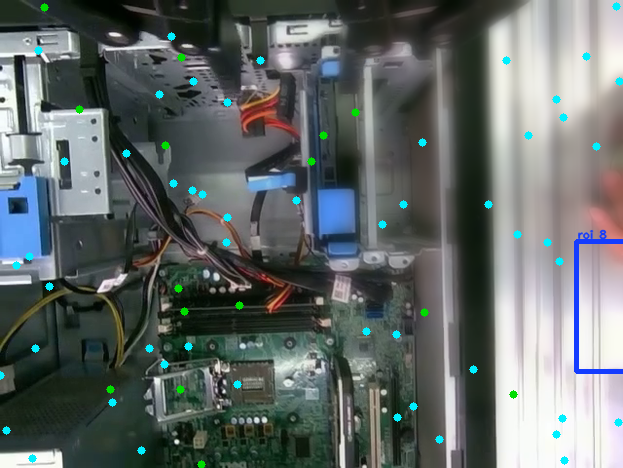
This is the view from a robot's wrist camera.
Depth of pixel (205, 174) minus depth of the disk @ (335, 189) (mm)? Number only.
154
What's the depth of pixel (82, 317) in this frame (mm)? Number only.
378
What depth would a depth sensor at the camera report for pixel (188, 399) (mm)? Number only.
364
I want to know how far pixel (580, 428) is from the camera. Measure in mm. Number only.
395
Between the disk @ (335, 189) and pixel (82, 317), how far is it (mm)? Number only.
305
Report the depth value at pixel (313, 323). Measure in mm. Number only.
362
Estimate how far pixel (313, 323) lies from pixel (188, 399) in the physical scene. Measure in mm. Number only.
140
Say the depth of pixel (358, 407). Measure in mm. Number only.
372
